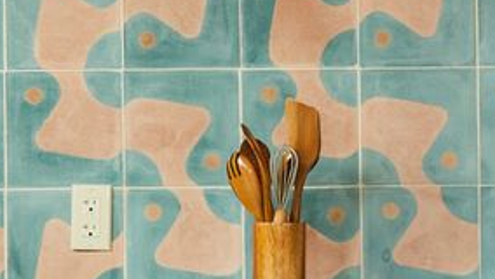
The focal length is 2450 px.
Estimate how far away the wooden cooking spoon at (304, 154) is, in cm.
437.9
